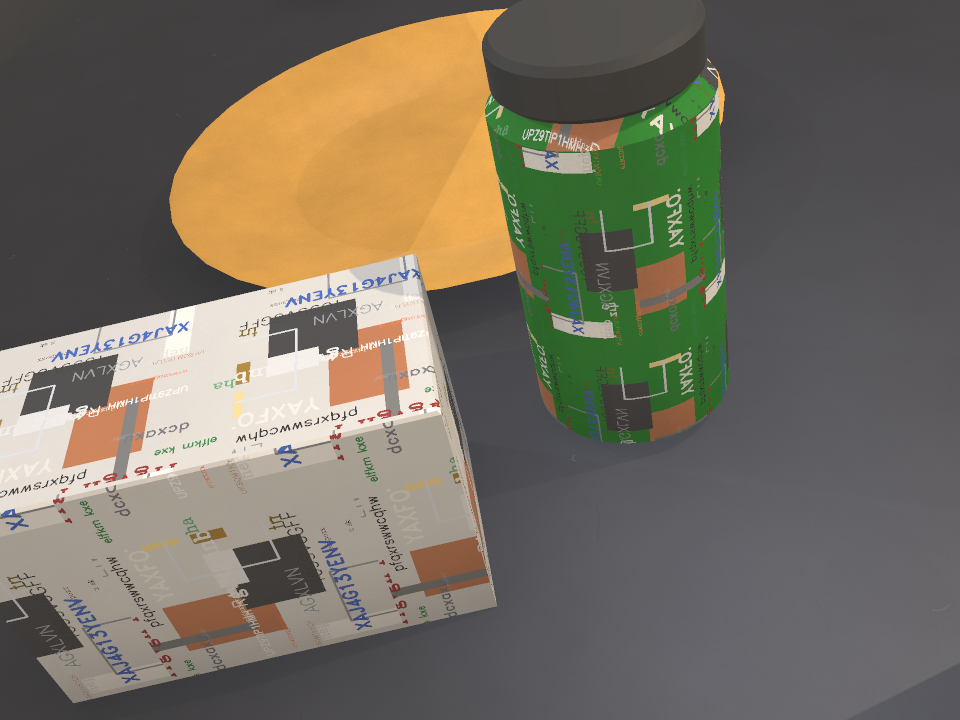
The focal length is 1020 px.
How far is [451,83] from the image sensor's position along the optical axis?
526 millimetres

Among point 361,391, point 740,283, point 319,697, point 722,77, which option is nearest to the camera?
point 361,391

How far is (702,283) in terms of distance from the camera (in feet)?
0.92

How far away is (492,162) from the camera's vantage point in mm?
460

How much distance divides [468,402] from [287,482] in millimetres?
116

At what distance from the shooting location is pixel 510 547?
0.973 ft

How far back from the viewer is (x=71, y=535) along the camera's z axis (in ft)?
0.79

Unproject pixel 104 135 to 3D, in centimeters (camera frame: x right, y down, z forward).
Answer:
(-21.1, -12.6, 57.1)

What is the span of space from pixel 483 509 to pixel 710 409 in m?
0.08

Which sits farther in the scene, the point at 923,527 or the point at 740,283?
the point at 740,283

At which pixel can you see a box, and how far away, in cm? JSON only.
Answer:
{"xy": [235, 483], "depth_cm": 23.8}

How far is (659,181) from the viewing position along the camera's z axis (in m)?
0.25

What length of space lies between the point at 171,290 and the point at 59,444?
0.20 metres

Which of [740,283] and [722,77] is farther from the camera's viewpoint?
[722,77]

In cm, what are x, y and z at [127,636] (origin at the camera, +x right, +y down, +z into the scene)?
(-9.3, 7.3, 26.8)

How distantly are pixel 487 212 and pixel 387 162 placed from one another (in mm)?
74

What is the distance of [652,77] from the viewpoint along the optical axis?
238 mm

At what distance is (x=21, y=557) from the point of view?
0.24 m
